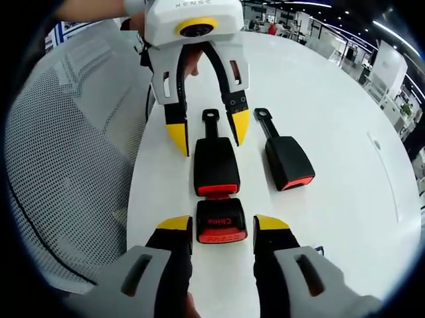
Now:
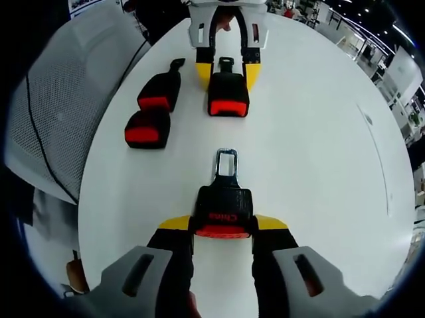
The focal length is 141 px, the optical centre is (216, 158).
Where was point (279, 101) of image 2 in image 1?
[319, 158]
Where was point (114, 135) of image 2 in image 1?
[161, 219]
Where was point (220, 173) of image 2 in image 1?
hidden
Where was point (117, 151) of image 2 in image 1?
hidden
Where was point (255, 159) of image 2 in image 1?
[315, 224]
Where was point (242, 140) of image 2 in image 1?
[304, 210]
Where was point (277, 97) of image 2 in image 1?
[317, 153]
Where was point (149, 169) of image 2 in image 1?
[227, 258]
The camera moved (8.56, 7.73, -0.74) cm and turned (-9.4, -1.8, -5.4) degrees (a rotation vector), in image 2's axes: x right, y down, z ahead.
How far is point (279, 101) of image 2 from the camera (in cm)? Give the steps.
In image 1: (319, 158)
Lens distortion: too large to triangulate
Estimated depth ≈ 19.9 cm
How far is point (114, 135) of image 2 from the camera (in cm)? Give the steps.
In image 1: (161, 219)
Lens distortion: too large to triangulate
Estimated depth ≈ 16.9 cm
